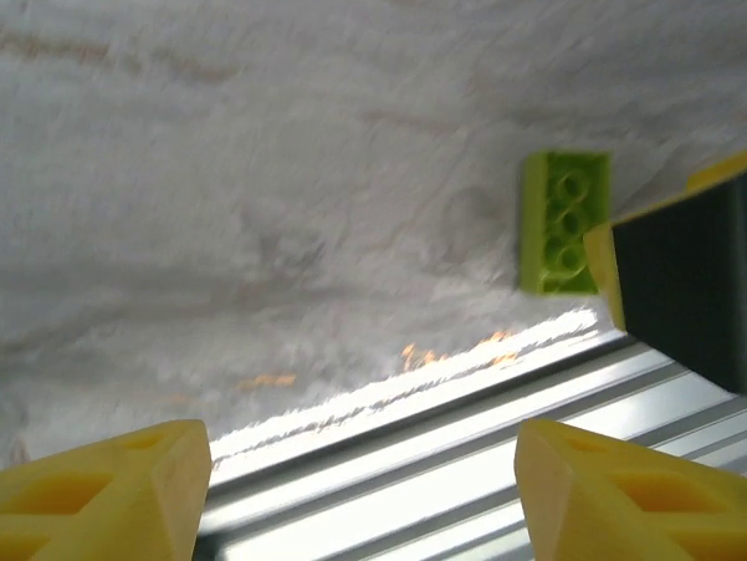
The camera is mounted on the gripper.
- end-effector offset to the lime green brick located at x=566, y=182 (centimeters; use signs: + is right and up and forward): 9.1, 1.1, 14.3
